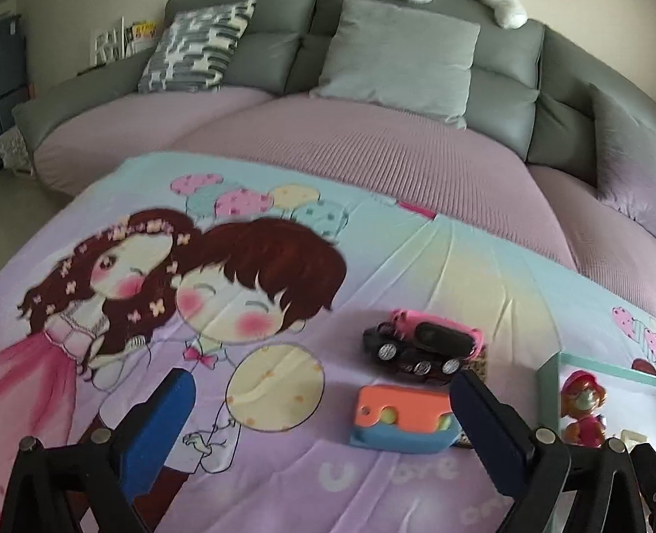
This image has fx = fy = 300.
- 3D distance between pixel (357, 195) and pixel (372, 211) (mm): 35
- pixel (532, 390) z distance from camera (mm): 189
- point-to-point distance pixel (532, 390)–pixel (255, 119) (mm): 639
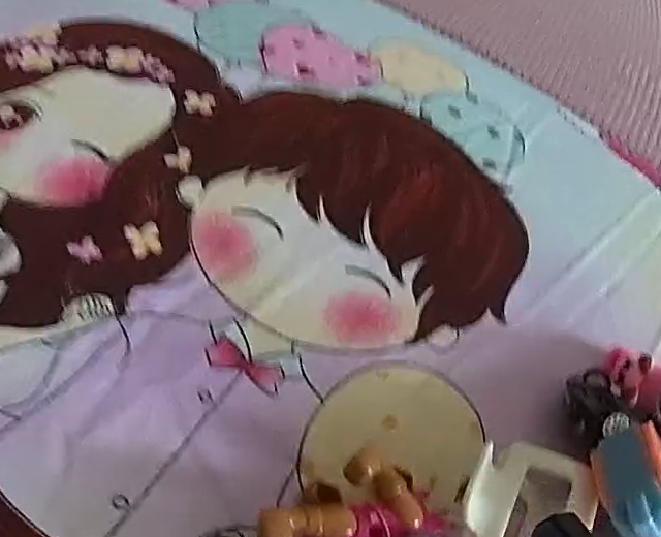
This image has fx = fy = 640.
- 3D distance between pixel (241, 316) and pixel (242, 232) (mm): 35
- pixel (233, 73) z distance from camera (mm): 288
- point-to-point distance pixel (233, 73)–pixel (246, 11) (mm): 65
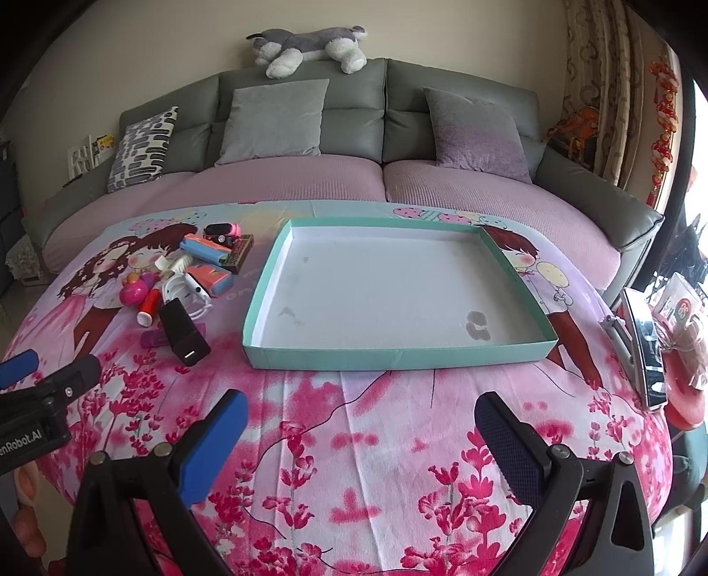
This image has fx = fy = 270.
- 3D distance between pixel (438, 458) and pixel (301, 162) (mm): 868
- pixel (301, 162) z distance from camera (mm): 764
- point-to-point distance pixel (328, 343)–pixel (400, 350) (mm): 70
